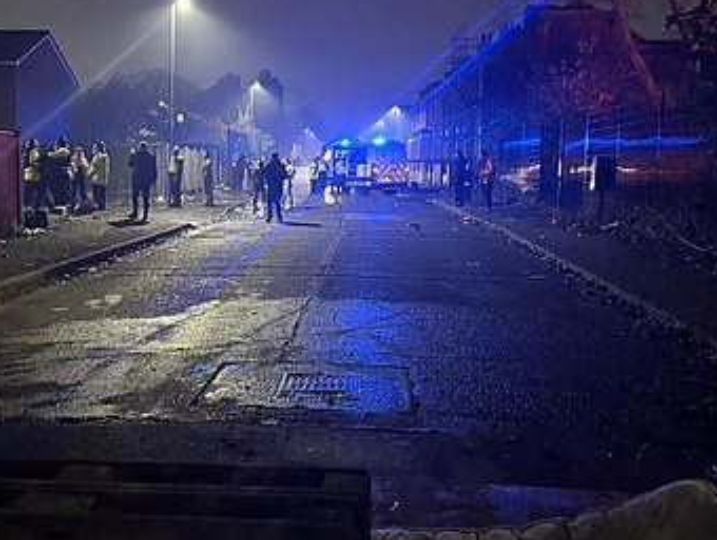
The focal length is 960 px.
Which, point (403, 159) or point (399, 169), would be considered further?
point (403, 159)

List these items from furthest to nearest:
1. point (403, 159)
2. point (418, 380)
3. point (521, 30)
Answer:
1. point (403, 159)
2. point (521, 30)
3. point (418, 380)

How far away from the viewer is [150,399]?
6.73 metres

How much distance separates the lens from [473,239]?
75.6 ft

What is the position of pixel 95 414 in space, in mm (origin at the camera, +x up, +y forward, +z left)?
(-961, 6285, 1746)

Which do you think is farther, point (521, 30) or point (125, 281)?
point (521, 30)

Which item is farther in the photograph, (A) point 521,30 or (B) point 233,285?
(A) point 521,30

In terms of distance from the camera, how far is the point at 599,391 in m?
7.37

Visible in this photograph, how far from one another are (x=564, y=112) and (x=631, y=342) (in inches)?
855

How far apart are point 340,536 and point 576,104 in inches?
1262

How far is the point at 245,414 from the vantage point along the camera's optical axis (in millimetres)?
6354

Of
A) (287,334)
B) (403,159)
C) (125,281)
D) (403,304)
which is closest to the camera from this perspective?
(287,334)

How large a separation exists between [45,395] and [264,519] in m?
5.13

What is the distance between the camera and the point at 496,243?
21.9m

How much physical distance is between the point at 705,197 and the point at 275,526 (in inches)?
594

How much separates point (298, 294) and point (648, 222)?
28.3 ft

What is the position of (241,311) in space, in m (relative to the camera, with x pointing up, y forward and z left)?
(-0.48, 11.19, 1.38)

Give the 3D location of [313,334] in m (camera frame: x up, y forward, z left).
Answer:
(-0.64, 9.62, 0.46)

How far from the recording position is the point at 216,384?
724 centimetres

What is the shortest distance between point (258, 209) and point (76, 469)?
3465cm

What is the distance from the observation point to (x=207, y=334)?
9.56m

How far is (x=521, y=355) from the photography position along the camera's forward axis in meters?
8.72

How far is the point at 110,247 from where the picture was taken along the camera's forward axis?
18.0 metres
